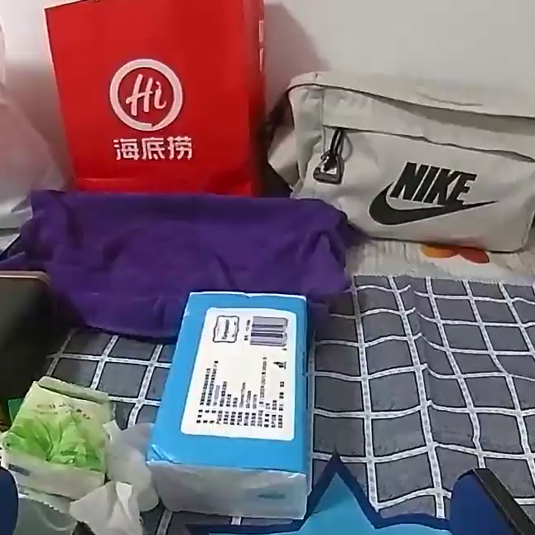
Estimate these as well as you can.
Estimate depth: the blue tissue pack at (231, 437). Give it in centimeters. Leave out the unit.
27.8
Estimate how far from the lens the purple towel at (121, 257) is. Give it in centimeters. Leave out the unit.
53.3
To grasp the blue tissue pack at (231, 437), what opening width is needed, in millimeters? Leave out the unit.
88
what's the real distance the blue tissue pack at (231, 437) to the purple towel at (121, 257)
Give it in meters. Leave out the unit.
0.312
